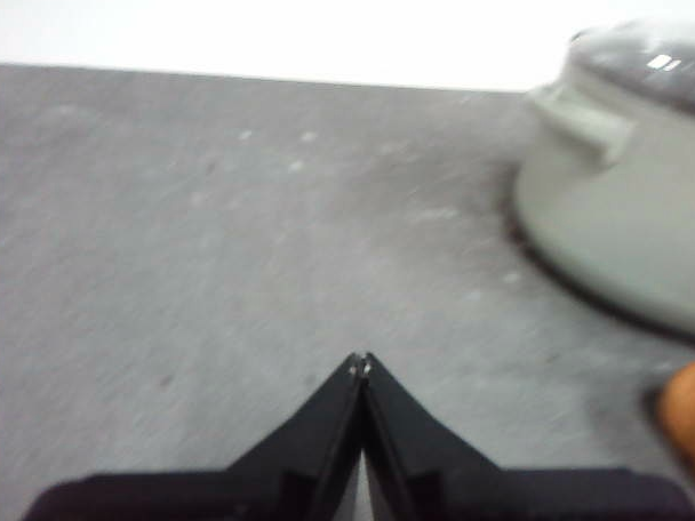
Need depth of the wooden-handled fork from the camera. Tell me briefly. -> I can't see the wooden-handled fork here.
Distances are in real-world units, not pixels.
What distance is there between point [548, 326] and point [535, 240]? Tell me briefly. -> Roughly 72 mm.
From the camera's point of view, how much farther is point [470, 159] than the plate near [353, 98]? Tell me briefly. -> There isn't a plate in this view.
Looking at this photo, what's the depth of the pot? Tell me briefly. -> I'd say 291 mm.
